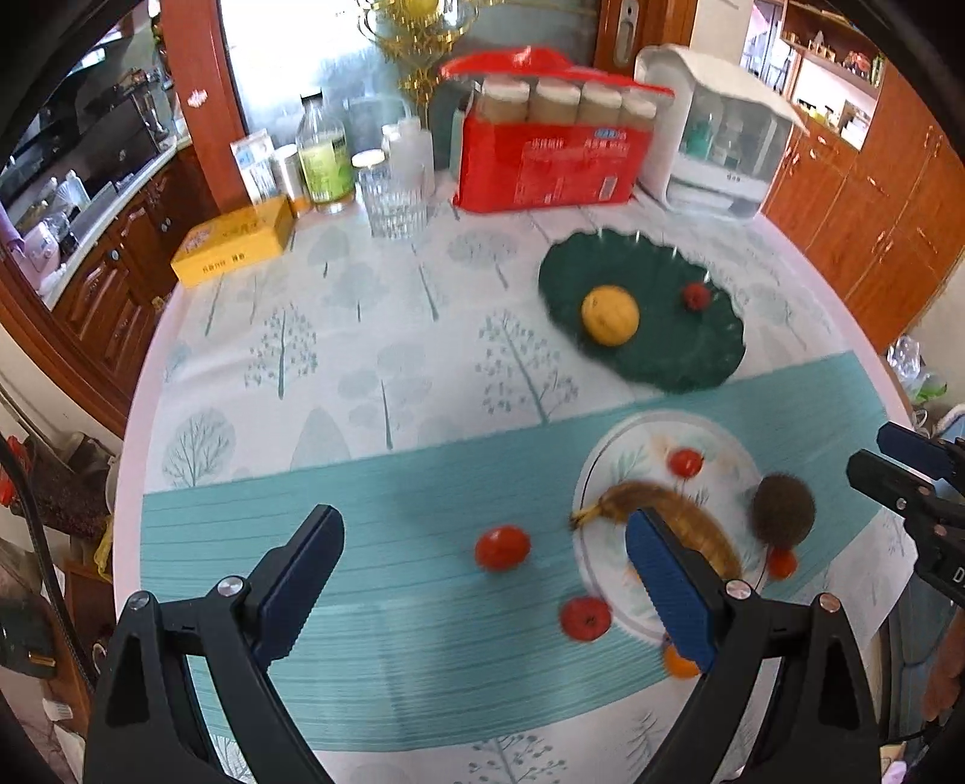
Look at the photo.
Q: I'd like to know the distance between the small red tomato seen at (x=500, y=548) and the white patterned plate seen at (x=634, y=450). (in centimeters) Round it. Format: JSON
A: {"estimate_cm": 14}
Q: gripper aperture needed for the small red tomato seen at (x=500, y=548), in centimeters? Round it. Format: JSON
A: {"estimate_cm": 4}
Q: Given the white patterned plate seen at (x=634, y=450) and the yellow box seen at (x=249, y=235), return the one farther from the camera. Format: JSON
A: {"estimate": "yellow box"}
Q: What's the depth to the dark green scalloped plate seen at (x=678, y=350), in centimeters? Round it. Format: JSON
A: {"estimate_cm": 34}
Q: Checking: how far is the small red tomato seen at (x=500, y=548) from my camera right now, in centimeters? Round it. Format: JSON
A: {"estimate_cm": 22}
